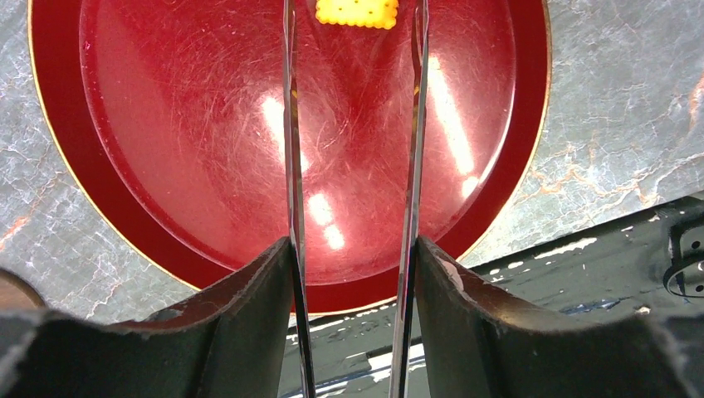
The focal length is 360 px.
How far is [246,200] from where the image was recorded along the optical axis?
0.258 metres

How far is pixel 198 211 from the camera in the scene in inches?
10.32

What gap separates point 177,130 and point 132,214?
69mm

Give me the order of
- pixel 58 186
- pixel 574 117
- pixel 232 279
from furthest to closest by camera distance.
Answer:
1. pixel 58 186
2. pixel 574 117
3. pixel 232 279

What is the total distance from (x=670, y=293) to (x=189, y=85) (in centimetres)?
37.7

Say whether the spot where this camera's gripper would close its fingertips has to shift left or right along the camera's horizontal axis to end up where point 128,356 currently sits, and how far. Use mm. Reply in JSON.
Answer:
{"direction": "left", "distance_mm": 28}

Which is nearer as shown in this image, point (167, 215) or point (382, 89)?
point (382, 89)

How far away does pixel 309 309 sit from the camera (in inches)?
10.42

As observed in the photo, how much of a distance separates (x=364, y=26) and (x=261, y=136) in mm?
96

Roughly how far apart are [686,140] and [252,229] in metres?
0.309

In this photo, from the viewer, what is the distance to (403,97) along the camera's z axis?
0.232 m

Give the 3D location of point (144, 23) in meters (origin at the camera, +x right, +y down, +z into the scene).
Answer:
(-0.132, -0.109, 0.219)

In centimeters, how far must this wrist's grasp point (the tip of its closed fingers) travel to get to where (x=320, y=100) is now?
12.0

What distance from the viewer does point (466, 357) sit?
0.253 ft

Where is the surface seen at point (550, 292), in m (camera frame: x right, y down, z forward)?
(0.154, 0.074, 0.285)

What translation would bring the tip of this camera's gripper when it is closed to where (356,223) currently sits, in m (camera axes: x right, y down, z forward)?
(0.001, -0.002, 0.114)

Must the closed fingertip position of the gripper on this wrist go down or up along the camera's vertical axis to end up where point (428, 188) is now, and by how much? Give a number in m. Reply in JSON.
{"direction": "up", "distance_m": 0.027}

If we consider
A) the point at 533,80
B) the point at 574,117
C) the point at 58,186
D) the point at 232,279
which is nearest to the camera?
the point at 232,279

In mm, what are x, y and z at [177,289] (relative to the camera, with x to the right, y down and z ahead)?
(-147, 73, 291)

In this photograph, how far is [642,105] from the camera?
0.770ft

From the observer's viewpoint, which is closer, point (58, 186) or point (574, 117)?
point (574, 117)

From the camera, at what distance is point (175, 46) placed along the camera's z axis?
224mm

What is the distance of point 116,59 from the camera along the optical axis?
0.744ft

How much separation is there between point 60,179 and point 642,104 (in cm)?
40.8

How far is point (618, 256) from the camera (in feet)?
0.895

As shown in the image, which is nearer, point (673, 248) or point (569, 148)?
point (569, 148)

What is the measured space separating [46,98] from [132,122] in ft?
0.147
